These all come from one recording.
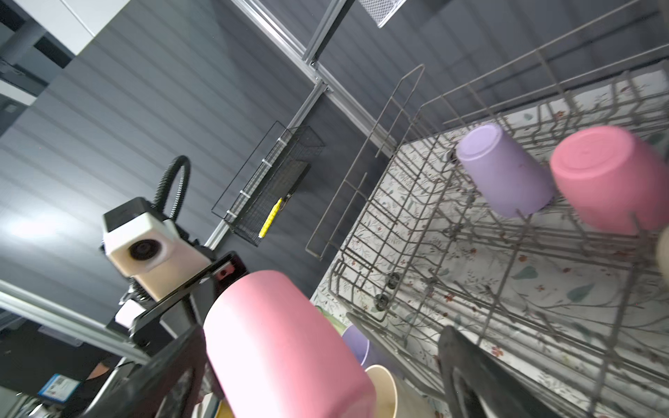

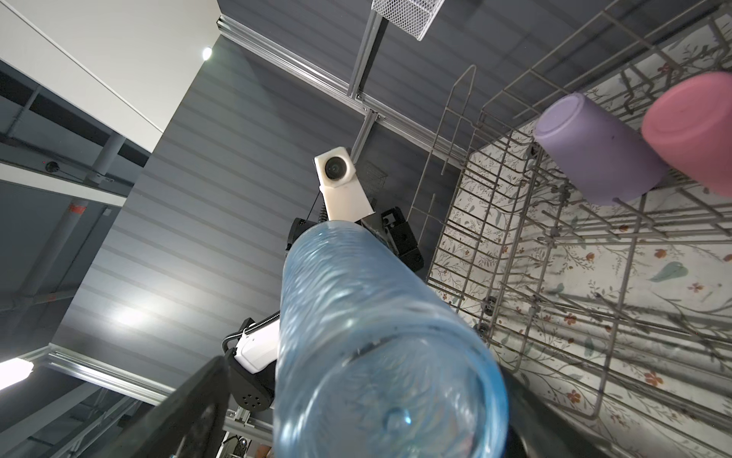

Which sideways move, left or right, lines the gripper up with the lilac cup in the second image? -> Right
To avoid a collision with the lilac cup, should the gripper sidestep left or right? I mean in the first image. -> Left
